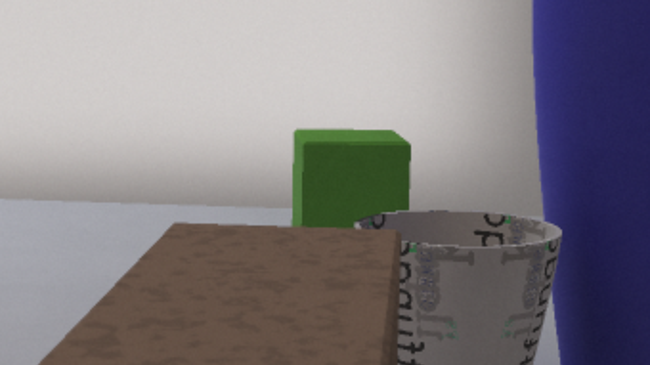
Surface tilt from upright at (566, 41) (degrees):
4
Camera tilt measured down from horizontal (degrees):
9
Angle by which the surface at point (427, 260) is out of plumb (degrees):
6
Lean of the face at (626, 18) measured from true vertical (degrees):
3
